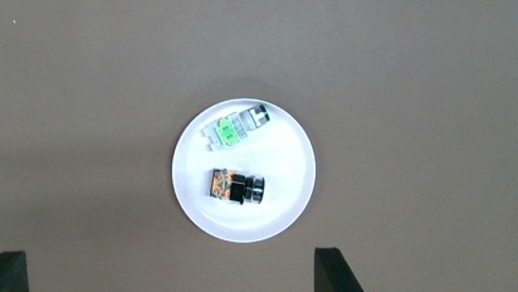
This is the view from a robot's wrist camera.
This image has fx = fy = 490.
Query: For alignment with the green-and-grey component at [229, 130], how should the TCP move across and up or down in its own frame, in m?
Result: right 0.048 and down 0.053
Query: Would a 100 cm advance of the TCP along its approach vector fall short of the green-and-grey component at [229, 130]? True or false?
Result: false
